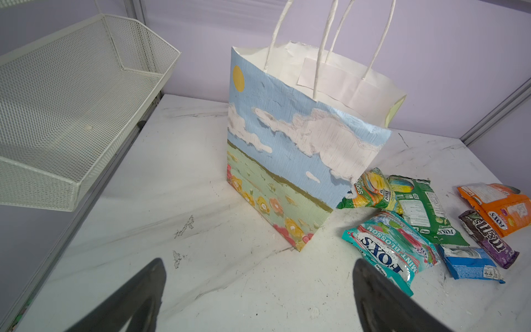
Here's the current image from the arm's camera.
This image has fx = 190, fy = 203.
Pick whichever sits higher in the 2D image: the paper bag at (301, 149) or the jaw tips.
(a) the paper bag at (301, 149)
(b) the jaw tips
a

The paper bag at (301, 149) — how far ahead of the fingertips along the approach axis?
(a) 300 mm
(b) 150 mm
b

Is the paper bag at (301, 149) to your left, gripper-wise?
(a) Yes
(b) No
b

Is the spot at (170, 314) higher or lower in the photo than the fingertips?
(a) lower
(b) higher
a

